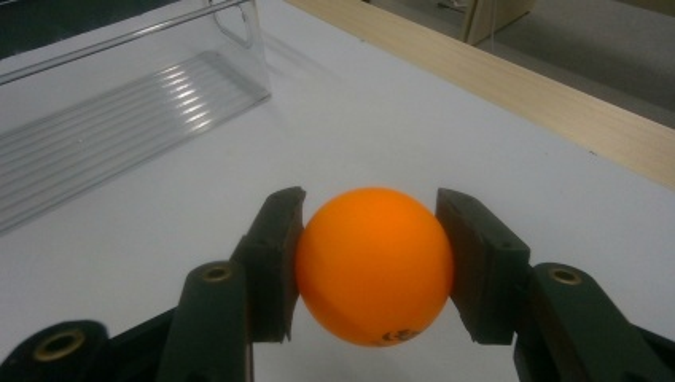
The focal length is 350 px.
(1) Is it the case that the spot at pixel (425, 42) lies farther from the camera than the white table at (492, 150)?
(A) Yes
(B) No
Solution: A
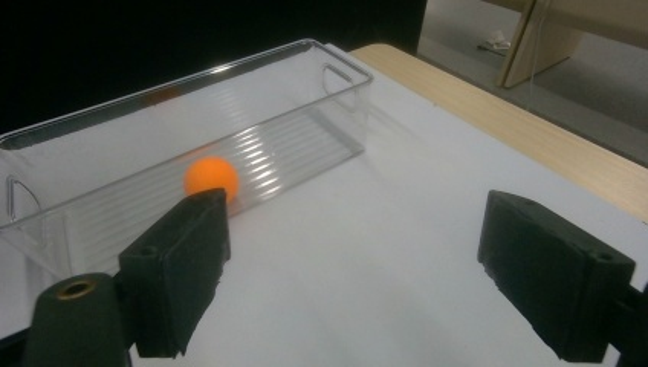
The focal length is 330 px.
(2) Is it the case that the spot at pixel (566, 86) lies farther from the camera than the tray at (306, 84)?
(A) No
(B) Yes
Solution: B
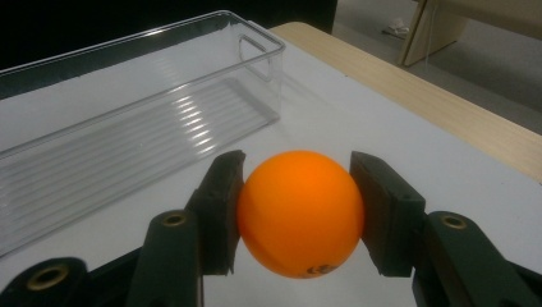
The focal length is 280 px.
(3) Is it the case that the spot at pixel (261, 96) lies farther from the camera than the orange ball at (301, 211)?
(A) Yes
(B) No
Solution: A
